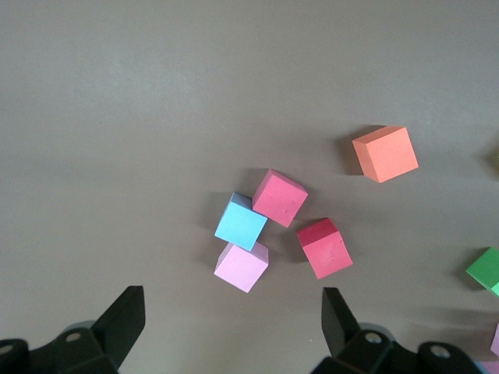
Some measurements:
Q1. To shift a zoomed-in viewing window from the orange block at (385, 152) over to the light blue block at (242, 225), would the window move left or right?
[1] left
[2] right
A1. 1

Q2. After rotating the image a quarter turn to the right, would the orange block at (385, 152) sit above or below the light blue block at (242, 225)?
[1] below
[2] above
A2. 1

